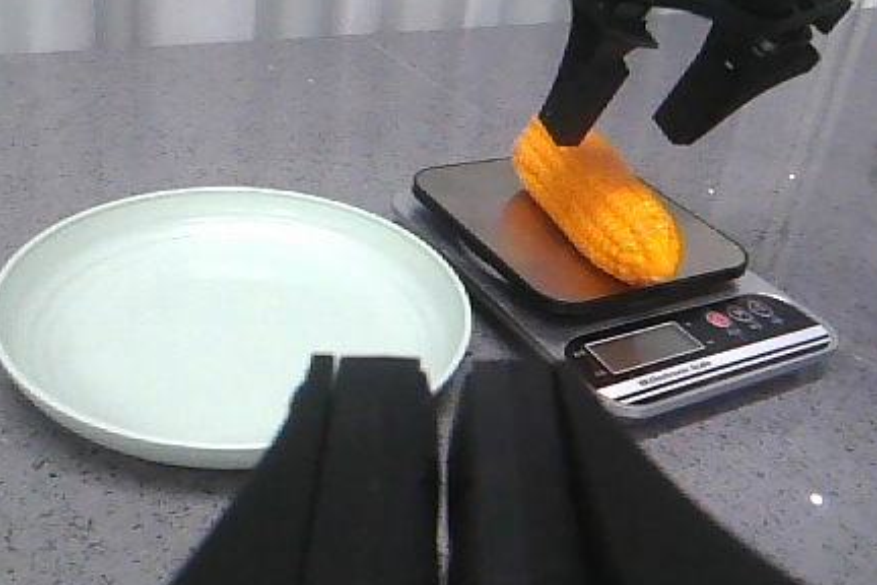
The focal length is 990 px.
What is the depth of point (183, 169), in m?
0.59
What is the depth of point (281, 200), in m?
0.51
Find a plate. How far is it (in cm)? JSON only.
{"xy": [161, 319], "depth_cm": 43.8}
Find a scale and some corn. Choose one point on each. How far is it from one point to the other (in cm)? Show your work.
Scale: pixel (695, 336), depth ≈ 45.5 cm
Corn: pixel (585, 187), depth ≈ 48.1 cm
Difference across the image ≈ 8.2 cm
Depth difference = 48.1 - 45.5 = 2.6 cm
Distance = √(difference across the image² + depth difference²) = √(8.2² + 2.6²) = 8.6 cm
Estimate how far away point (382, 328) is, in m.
0.46
